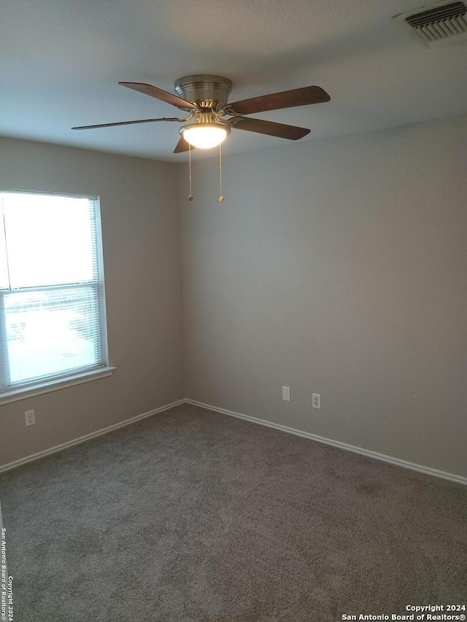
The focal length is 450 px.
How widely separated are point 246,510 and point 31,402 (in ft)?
5.83

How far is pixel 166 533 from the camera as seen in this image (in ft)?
8.18

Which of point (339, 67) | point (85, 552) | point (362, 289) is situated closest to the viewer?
point (339, 67)

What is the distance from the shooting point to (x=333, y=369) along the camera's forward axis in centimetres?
347

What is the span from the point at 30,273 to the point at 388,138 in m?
2.70

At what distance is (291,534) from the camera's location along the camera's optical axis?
2459 millimetres

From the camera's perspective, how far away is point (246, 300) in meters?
3.93

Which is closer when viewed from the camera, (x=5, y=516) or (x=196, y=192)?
(x=5, y=516)

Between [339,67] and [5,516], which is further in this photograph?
[5,516]

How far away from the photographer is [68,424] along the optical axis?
3.58 metres

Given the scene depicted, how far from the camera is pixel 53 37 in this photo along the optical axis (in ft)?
5.20

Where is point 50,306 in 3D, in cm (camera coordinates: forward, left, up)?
(344, 140, 3)

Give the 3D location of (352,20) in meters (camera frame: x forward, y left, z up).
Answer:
(1.50, -0.40, 0.97)

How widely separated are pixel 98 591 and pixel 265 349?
2217mm

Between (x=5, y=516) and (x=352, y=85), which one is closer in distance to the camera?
(x=352, y=85)

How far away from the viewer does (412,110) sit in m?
2.59

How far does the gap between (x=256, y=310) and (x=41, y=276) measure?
1.73 metres

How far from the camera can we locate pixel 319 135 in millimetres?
3156

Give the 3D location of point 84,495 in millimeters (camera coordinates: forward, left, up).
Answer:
(2895, 963, -1192)

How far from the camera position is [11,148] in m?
3.10

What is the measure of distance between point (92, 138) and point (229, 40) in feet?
5.93

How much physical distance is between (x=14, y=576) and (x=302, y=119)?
2.90m

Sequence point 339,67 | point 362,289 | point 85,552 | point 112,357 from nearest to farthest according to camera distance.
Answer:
1. point 339,67
2. point 85,552
3. point 362,289
4. point 112,357
